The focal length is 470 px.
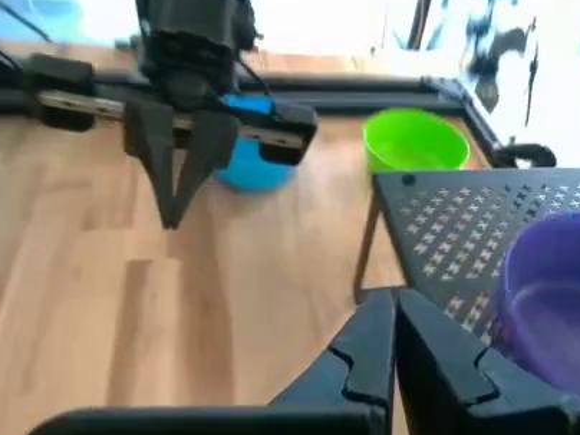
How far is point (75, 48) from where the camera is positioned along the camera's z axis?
67.7 centimetres

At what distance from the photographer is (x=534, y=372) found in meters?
0.155

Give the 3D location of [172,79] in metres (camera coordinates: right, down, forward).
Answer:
(-0.075, -0.090, 0.320)

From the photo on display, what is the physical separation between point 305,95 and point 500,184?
35.8 cm

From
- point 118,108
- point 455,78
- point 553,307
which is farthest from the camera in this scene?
point 455,78

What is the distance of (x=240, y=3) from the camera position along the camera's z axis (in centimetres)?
30.7

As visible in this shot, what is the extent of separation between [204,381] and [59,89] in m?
0.220

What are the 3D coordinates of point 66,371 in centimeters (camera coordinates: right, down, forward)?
(-15.9, 11.1, 35.5)

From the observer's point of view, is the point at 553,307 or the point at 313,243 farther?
the point at 313,243

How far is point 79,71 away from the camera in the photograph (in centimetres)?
31.7

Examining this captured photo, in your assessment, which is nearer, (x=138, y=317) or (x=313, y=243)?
(x=138, y=317)

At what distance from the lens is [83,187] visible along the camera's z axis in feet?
1.618

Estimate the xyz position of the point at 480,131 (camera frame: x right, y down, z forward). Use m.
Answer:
(0.252, -0.115, 0.591)

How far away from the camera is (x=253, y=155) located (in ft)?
1.528

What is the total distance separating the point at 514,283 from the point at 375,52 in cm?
61.3

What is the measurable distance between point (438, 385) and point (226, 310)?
1.115 feet

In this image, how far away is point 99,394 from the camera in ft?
1.125

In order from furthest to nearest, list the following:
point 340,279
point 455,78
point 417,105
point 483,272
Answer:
point 455,78 → point 417,105 → point 340,279 → point 483,272

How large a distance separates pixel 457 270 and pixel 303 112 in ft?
0.532

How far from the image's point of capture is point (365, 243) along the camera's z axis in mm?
369

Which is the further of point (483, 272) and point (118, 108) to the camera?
point (118, 108)

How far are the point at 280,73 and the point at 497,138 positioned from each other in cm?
30.6

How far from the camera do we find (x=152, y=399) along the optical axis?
13.41 inches
